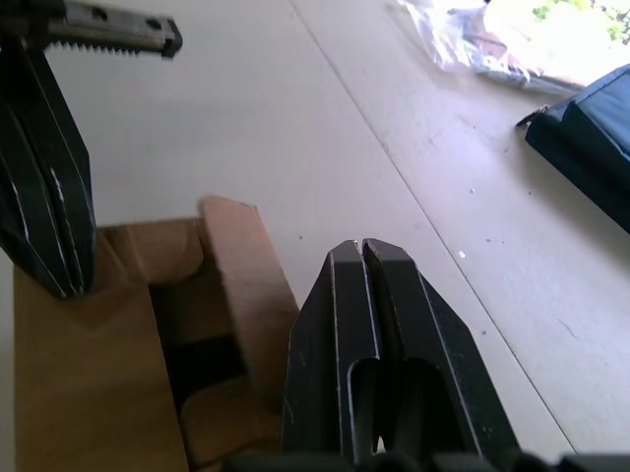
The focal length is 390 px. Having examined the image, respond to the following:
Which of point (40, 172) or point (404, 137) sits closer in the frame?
point (40, 172)

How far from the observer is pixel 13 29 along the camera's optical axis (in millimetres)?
113

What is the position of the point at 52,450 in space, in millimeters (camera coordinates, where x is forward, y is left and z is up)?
(83, 58, -47)

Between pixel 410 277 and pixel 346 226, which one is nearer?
pixel 410 277

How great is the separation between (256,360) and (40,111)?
0.099m

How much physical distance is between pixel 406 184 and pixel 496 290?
94mm

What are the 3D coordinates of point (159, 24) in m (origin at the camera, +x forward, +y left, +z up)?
(0.144, 0.060, 0.081)

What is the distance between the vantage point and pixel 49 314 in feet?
0.328

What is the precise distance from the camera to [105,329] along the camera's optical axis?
0.100 m

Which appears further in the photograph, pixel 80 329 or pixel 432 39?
pixel 432 39

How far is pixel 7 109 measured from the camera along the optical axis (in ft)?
0.349

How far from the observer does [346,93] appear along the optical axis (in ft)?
1.019

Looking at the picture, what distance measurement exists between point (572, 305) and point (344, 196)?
17.4 cm

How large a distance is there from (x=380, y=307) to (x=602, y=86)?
0.433m

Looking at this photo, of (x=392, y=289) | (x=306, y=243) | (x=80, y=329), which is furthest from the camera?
(x=306, y=243)

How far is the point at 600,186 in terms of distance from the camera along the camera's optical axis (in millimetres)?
333

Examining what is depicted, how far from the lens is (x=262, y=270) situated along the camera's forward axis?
11.4 centimetres

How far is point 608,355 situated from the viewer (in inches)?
9.71

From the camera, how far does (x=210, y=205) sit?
0.123 meters

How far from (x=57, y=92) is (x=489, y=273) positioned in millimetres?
246

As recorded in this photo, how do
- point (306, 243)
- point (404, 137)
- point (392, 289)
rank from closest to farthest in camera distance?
point (392, 289) → point (306, 243) → point (404, 137)

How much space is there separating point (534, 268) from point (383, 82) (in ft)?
0.647

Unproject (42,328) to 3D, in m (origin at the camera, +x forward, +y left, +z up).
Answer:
(0.097, 0.071, -0.024)
